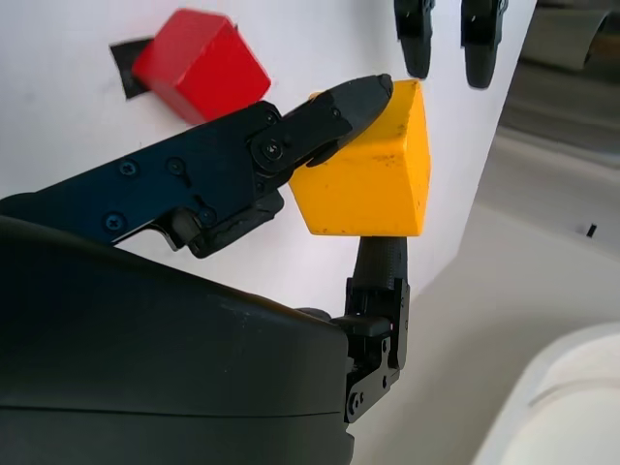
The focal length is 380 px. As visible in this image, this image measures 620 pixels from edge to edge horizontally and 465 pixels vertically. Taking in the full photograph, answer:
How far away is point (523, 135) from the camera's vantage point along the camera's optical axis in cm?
196.0

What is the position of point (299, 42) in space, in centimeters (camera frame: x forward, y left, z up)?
(29.7, 1.4, 15.0)

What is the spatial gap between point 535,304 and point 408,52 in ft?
3.180

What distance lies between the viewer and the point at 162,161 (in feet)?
0.251

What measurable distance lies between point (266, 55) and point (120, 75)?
109 mm

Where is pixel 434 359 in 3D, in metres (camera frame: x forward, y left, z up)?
(0.895, -0.274, -0.297)

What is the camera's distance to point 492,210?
1424 mm

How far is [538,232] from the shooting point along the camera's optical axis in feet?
4.428

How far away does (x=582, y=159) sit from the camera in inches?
71.67

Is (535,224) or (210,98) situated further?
(535,224)

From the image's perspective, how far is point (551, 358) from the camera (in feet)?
2.752

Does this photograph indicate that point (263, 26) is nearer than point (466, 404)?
Yes

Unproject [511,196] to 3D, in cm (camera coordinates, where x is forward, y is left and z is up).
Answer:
(154.0, -78.8, 15.3)

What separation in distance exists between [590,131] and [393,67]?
177.8cm

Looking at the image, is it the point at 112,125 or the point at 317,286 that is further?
the point at 317,286

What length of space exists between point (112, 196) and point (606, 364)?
1.185 m

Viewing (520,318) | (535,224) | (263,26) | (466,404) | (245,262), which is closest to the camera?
(263,26)

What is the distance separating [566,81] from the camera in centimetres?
165.7

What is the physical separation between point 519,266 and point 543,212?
42.6 cm

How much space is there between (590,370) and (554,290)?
0.254m

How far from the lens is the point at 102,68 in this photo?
0.202 m

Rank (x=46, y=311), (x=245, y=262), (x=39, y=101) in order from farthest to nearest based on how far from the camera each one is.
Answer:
(x=245, y=262), (x=39, y=101), (x=46, y=311)

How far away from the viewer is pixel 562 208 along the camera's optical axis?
59.78 inches
